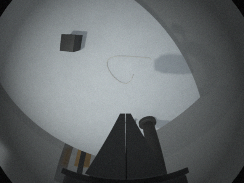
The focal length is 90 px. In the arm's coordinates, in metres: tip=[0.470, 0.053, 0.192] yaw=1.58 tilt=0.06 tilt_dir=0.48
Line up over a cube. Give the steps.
Cube: pixel (70, 42)
Spot straight below the gripper: (122, 70)
Offset right in the image ≈ -0.139 m
Offset up in the image ≈ 0.105 m
Image right, in the arm's axes = (cos(yaw), sin(yaw)) = (cos(1.58), sin(1.58)) = (-0.009, 1.000)
Image up, in the arm's axes = (-sin(yaw), cos(yaw)) = (-1.000, -0.009)
Move = offset right * image right + offset up * image up = -0.139 * (-0.009, 1.000) + 0.105 * (-1.000, -0.009) = (-0.104, -0.140) m
New position = tip + move = (0.470, 0.053) + (-0.104, -0.140) = (0.366, -0.087) m
Distance to move = sqrt((-0.104)^2 + (-0.140)^2) = 0.174 m
Lined up to begin with (within 0.02 m)? 0.174 >= 0.02, so no
